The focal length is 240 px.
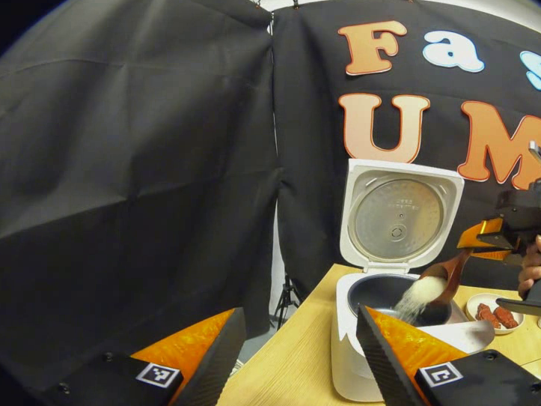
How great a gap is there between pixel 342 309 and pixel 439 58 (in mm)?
964

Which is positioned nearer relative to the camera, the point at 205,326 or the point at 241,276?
the point at 205,326

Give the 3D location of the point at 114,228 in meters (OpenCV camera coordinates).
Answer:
(-0.380, 0.061, 0.486)

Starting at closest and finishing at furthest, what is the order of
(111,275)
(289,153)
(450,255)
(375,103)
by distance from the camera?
(111,275)
(450,255)
(375,103)
(289,153)

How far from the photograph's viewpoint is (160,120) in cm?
56.7

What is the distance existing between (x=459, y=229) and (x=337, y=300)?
0.593 m

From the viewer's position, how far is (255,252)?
97.9 cm

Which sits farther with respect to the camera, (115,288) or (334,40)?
(334,40)

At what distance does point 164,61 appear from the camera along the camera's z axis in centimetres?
53.7

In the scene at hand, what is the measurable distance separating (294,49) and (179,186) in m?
0.884

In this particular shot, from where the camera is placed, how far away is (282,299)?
1.203 m

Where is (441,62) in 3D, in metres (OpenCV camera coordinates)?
(0.586, -0.597, 0.549)

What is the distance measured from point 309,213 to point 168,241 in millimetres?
631

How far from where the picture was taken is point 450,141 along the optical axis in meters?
0.607

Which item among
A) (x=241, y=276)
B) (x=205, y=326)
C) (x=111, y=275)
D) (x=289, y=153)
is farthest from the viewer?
(x=289, y=153)

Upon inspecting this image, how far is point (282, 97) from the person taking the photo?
98.7 cm

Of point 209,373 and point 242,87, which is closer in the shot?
point 209,373

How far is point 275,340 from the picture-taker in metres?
0.428

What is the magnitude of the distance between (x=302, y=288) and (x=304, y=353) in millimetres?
794

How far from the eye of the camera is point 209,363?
0.257 feet

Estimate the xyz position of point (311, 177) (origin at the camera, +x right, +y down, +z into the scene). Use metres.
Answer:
(0.174, -0.127, 1.007)

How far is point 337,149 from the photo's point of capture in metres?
0.926

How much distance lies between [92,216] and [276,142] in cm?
81.8
